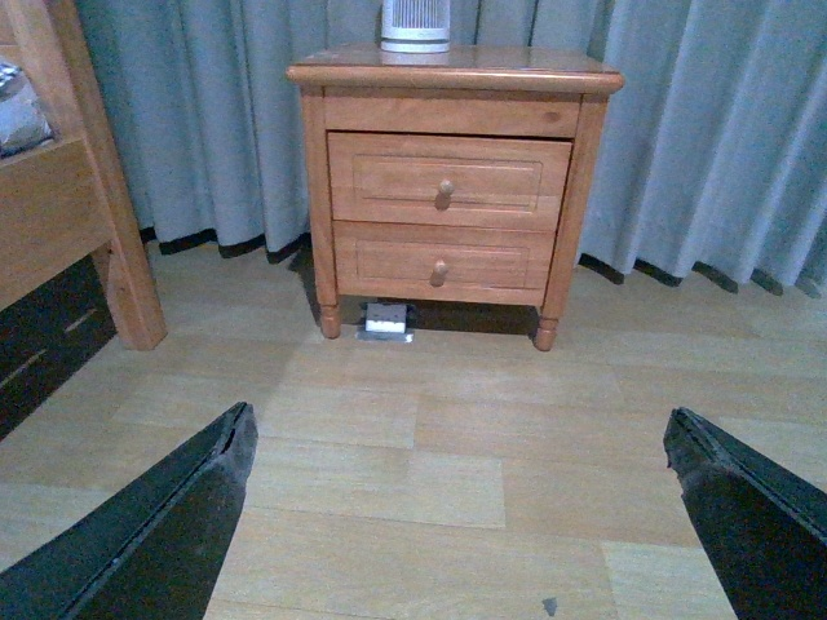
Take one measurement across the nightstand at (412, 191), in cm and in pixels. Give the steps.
Actual size ~ 42.9 cm
Opposite edges: (309, 186), (585, 201)
Size in pixels = sqrt((585 - 309)**2 + (201 - 186)**2) = 276 px
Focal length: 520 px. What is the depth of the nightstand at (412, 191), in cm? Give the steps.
Depth = focal length * actual size / size in pixels = 520 * 42.9 / 276 = 80.8 cm
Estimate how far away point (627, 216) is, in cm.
108.4
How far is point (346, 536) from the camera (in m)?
0.644
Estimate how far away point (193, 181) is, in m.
1.140
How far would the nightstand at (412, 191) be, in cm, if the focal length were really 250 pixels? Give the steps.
Depth = focal length * actual size / size in pixels = 250 * 42.9 / 276 = 38.9 cm
